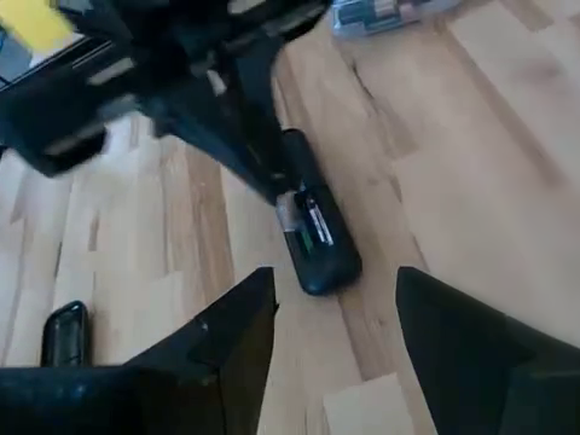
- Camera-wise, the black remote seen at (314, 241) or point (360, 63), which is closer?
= black remote seen at (314, 241)
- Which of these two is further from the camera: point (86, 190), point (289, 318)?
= point (86, 190)
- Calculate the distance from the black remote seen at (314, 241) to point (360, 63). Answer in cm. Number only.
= 17.8
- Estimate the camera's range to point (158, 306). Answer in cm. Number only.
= 29.9
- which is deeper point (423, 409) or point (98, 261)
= point (98, 261)
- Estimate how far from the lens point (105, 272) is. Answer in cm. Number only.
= 34.0
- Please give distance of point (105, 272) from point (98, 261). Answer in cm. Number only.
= 1.7
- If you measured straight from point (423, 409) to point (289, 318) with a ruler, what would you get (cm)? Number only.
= 9.3
